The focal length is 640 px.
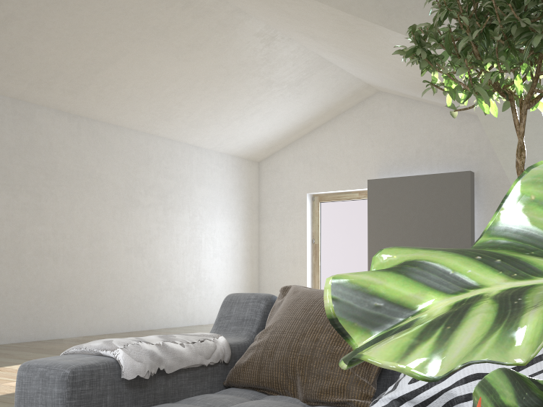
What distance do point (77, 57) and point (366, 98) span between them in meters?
4.80

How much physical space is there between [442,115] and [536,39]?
7929 millimetres

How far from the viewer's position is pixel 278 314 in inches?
76.0

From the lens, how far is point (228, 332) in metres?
2.16

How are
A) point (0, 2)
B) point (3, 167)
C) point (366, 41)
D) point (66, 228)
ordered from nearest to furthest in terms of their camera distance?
point (0, 2)
point (366, 41)
point (3, 167)
point (66, 228)

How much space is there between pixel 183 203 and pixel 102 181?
1541mm

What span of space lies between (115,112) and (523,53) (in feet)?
23.0

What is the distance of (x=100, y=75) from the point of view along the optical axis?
25.1ft

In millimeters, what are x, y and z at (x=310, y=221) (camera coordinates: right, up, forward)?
(672, -317, 10905)

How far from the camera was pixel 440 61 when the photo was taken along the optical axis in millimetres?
2555

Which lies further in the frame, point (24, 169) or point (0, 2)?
point (24, 169)

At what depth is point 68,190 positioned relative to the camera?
807 cm

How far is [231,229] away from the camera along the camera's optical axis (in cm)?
1068

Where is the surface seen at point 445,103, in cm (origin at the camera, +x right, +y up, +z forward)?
(248, 142, 914)

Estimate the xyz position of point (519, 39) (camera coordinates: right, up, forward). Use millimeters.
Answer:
(760, 502, 1976)

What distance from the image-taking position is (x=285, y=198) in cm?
1108

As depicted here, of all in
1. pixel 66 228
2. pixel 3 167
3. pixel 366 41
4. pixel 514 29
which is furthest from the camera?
pixel 66 228

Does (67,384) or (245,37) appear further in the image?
(245,37)

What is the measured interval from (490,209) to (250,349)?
7.86 metres

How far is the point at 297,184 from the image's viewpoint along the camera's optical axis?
36.0 feet

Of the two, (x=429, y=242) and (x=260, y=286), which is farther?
(x=260, y=286)

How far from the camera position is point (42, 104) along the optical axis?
783 centimetres

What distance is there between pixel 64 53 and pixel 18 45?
478 millimetres
